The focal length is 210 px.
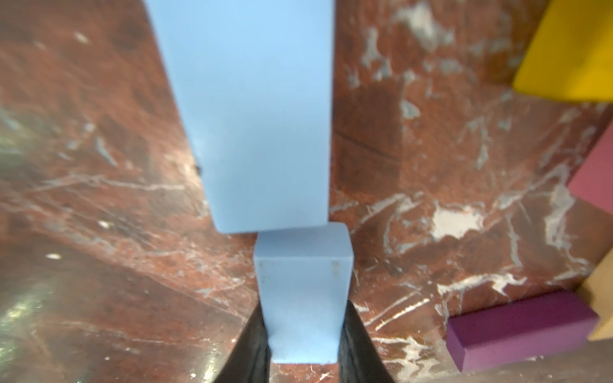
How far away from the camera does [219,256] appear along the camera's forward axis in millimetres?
79

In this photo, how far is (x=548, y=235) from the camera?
86 millimetres

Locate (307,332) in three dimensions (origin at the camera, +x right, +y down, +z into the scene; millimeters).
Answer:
(1, 49, 79)

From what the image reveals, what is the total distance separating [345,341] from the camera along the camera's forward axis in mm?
76

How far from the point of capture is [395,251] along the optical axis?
8.5 cm

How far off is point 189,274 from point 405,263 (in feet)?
0.284

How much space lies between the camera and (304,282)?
0.065 meters

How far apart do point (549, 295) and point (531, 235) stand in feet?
0.165

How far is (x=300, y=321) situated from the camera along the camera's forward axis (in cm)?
7.6

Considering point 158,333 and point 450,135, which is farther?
point 158,333

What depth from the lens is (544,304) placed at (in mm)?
105

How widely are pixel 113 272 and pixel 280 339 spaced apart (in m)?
0.067

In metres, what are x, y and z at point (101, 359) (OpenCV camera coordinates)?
(-0.105, 0.081, 0.110)

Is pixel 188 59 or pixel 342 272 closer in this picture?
pixel 188 59

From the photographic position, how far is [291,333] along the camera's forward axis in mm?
79

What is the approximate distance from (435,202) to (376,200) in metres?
0.021

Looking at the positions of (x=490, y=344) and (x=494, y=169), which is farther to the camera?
(x=490, y=344)
